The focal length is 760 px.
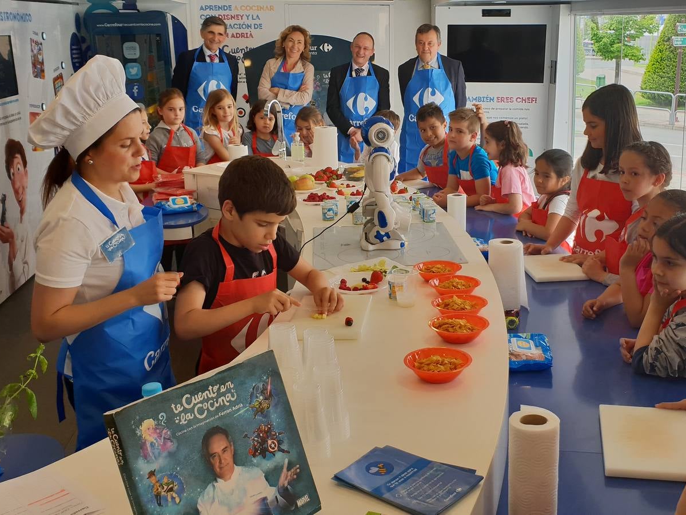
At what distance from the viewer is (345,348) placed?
220 centimetres

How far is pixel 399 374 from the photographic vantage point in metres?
2.01

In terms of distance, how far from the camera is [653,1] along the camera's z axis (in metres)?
5.17

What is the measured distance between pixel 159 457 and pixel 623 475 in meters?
1.10

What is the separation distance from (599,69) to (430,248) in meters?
4.70

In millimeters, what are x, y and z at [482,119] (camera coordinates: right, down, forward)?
(1006, -998, 5411)

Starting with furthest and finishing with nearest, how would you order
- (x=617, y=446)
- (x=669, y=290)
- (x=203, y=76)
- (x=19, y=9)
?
(x=203, y=76)
(x=19, y=9)
(x=669, y=290)
(x=617, y=446)

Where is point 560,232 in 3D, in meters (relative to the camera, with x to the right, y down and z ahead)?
(1.05, -0.12, 3.60)

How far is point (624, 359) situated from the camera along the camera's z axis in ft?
7.81

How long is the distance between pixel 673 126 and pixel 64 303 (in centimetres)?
458

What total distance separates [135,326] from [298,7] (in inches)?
260

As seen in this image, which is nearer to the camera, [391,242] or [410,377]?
[410,377]

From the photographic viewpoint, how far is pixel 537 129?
8.04m

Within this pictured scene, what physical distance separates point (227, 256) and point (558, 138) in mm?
6127

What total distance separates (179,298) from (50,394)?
215 cm

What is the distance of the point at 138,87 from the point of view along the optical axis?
807 cm

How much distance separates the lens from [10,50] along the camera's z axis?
5.70 m

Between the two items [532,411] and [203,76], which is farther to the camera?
[203,76]

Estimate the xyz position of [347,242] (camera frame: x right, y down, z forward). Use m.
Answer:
(0.02, -0.06, 3.37)

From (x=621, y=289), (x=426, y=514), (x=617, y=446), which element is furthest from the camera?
(x=621, y=289)

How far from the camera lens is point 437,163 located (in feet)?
17.0

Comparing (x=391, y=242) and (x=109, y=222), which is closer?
(x=109, y=222)

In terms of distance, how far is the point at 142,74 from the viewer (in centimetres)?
813
